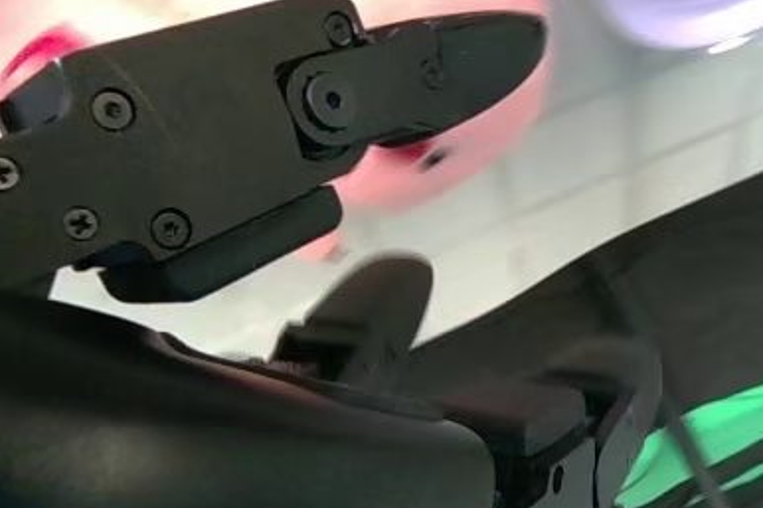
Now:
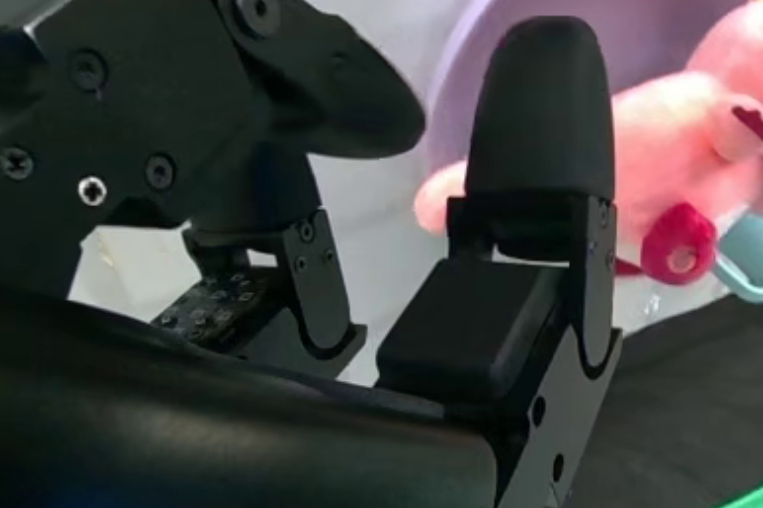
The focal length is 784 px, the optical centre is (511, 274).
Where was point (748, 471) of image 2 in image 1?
out of view
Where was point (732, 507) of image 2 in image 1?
out of view
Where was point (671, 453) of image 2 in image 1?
out of view
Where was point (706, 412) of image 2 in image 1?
out of view
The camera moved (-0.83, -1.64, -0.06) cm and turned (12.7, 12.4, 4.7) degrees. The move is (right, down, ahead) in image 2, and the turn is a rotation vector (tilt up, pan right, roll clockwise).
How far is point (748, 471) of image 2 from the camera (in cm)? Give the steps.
Same point in image 1: out of view, so can't triangulate
Depth ≈ 95.9 cm
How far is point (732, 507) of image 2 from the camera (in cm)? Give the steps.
Same point in image 1: out of view, so can't triangulate
Depth ≈ 93.5 cm
